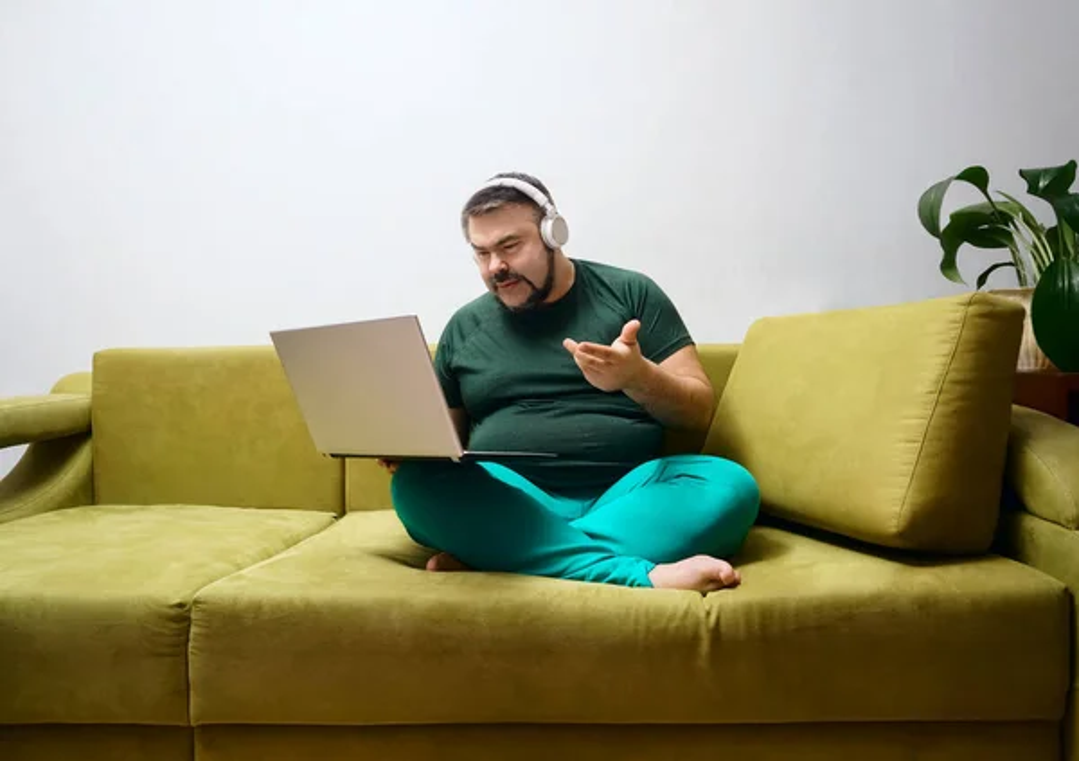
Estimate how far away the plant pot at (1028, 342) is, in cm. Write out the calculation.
Edge pixels: (1011, 288), (1036, 373)
Actual size ≈ 17.1 cm
Apparent size = √((1036 - 1011)² + (373 - 288)²) = 89 px
Focal length ≈ 830 px
Depth = focal length × actual size / apparent size = 830 × 17.1 / 89 = 159.5 cm
